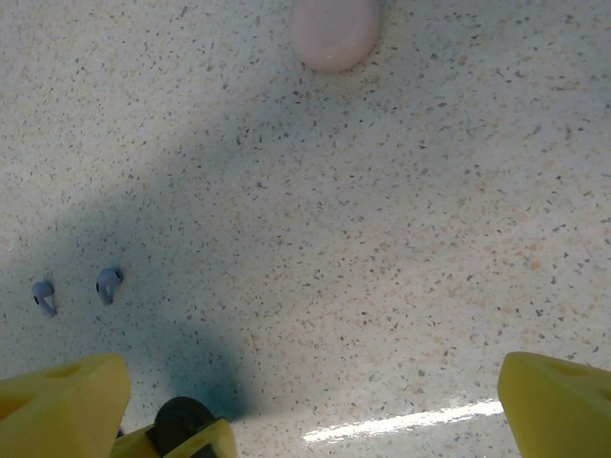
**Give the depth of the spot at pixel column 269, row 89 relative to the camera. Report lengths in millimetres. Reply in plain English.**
That's 225 mm.

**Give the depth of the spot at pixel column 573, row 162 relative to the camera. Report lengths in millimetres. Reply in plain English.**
That's 167 mm.

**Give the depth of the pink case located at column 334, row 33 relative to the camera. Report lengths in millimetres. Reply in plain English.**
That's 186 mm.

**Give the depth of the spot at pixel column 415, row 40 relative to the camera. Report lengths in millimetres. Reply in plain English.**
That's 190 mm.

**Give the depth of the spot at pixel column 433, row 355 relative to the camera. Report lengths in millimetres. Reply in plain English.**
That's 200 mm.

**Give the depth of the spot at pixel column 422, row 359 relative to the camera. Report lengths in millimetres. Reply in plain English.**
That's 203 mm.

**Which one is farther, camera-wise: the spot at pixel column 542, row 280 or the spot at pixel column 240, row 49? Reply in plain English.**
Probably the spot at pixel column 240, row 49.

